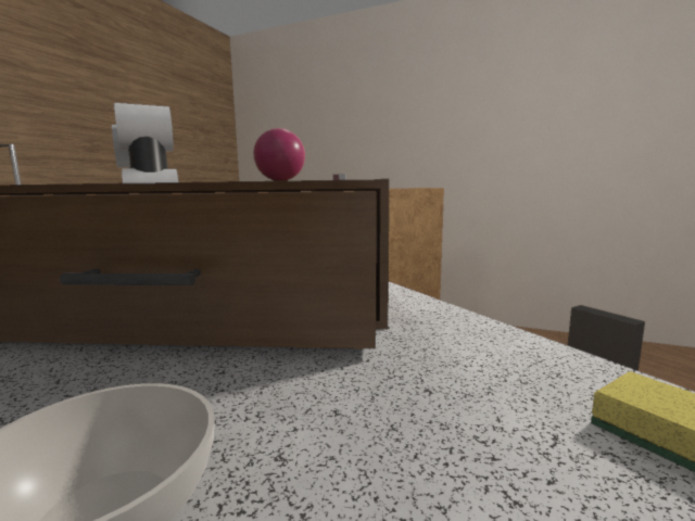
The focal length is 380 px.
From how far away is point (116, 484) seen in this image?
220 mm

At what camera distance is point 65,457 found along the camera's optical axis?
22.1 centimetres

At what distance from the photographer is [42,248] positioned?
0.386 metres

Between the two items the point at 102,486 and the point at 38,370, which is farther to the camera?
the point at 38,370

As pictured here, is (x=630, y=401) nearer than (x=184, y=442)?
No

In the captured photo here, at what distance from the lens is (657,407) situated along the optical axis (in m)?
0.250

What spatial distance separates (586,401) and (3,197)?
22.33 inches

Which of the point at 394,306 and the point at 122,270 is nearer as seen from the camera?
the point at 122,270

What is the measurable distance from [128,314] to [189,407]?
0.206 m

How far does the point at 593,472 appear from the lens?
22.9 cm

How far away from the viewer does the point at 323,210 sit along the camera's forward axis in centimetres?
35.8

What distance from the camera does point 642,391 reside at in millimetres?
270

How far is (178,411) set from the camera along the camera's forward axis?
24.0 cm

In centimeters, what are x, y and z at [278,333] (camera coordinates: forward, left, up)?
(38.5, 7.0, -7.4)

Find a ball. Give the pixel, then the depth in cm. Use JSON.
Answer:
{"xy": [279, 154], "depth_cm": 46.3}

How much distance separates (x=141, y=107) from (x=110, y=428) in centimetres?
72.8

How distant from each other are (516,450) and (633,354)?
7.092ft

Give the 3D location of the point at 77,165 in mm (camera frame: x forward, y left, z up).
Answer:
(2388, 1695, 597)
